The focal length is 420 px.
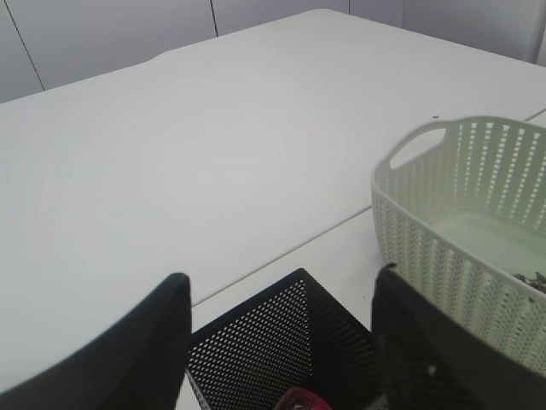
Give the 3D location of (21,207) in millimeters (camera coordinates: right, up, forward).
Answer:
(-274, -19, 461)

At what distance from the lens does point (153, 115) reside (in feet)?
1.992

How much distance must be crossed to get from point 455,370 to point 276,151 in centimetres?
43.1

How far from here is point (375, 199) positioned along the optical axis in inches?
11.22

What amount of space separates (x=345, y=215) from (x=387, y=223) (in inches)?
4.49

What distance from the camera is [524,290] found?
8.18 inches

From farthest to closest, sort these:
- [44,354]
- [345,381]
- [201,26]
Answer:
[201,26] > [44,354] > [345,381]

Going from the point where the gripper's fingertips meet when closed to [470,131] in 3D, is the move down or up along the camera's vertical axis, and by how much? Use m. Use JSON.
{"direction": "up", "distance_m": 0.080}

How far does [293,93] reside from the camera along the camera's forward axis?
0.616 meters

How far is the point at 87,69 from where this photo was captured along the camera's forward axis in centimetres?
92.9

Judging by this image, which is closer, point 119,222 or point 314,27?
point 119,222

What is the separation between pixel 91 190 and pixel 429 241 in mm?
373

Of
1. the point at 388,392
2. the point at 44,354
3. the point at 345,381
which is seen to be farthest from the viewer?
the point at 44,354

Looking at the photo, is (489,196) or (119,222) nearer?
(489,196)

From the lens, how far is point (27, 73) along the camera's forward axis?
0.889m

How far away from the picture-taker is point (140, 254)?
0.383 metres

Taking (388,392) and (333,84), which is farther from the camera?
(333,84)

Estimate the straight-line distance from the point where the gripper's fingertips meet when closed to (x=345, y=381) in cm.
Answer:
11.9

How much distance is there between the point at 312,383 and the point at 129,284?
182mm

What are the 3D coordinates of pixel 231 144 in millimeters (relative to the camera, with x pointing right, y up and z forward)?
(-52, 57, 519)

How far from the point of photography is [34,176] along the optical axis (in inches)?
20.07

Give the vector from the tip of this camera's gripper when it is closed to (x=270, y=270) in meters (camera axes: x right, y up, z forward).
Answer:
(-0.004, -0.035, 0.232)

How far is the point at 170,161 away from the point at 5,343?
249 millimetres

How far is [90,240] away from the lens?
1.331 ft

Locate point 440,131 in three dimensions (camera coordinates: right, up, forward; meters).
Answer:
(0.175, 0.062, 0.441)

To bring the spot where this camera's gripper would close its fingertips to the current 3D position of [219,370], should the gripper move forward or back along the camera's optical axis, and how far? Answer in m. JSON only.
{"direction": "forward", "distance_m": 0.088}

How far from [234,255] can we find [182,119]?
287 millimetres
